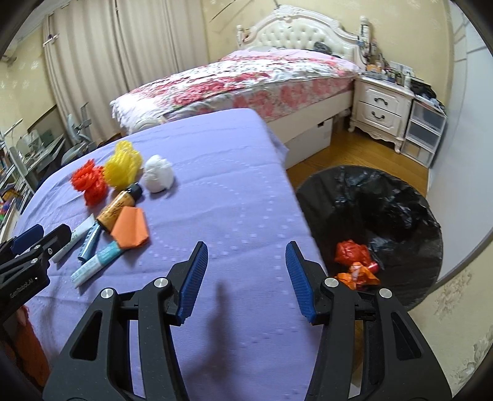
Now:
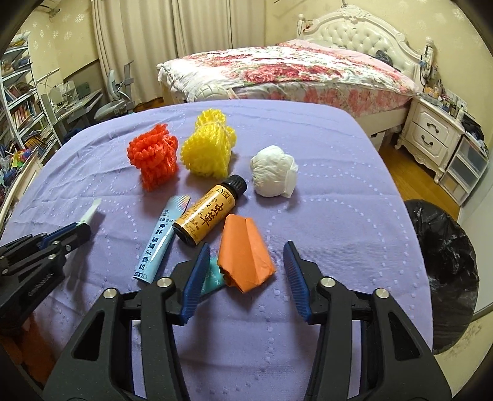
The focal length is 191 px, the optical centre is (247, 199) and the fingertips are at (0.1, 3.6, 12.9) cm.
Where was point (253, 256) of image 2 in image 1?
[135, 230]
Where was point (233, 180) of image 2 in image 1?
[132, 186]
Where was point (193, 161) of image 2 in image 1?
[110, 180]
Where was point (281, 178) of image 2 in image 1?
[158, 176]
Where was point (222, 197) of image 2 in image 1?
[123, 198]
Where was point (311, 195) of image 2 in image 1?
[187, 183]
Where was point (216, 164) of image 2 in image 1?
[123, 178]
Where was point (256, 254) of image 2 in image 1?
[138, 229]
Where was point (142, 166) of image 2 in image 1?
[82, 190]
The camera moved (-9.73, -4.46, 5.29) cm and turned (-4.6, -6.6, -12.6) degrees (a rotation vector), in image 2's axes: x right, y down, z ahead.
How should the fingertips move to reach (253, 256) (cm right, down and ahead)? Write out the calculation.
In image 1: (135, 230)
Lens distortion: too large to triangulate
Depth ≈ 12.0 cm
Right of the camera = (x - centre x) * depth / focal length = (253 - 247) * 12.0 / 191 = 0.4 cm
Down from the camera = (y - centre y) * depth / focal length = (256 - 199) * 12.0 / 191 = 3.6 cm
Offset = (right, down, depth) - fingertips = (0.4, 3.6, 12.0) - (0.1, 3.6, 12.9) = (0.3, 0.0, -0.9) cm
Would the fingertips close on that exact spot? yes
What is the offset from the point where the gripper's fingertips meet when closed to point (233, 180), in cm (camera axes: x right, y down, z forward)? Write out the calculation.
In image 1: (132, 186)
Lens distortion: too large to triangulate
Depth ≈ 16.2 cm
Right of the camera = (x - centre x) * depth / focal length = (233 - 247) * 16.2 / 191 = -1.2 cm
Down from the camera = (y - centre y) * depth / focal length = (180 - 199) * 16.2 / 191 = -1.6 cm
Offset = (right, down, depth) - fingertips = (-1.2, -1.6, 16.2) - (0.1, 3.6, 12.9) = (-1.3, -5.2, 3.3) cm
Would the fingertips close on that exact spot? no
